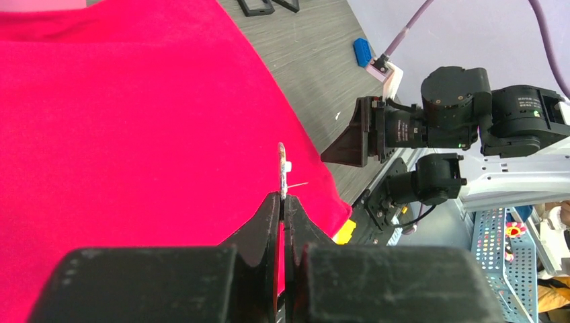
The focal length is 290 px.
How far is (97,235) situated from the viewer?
0.286 m

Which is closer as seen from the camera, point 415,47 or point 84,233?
point 84,233

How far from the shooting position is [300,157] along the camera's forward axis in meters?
0.488

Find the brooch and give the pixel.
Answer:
(282, 169)

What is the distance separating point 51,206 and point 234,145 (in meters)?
0.217

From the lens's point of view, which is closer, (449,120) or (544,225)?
(449,120)

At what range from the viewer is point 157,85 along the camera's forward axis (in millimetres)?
362

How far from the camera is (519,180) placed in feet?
1.534

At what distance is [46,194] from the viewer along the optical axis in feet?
0.885

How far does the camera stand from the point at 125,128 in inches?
12.85

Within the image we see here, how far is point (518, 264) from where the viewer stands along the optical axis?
0.865 m

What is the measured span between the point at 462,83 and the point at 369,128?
12.6 cm

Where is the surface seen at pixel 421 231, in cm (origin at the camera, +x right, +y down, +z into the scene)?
(31.7, 16.0, 67.3)

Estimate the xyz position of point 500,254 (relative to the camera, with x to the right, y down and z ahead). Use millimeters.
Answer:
(550, 234, 733)

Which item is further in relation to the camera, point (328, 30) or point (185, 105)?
point (328, 30)

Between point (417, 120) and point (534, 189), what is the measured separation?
260 millimetres

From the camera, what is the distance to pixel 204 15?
1.431 feet

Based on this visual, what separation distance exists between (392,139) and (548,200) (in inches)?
23.63
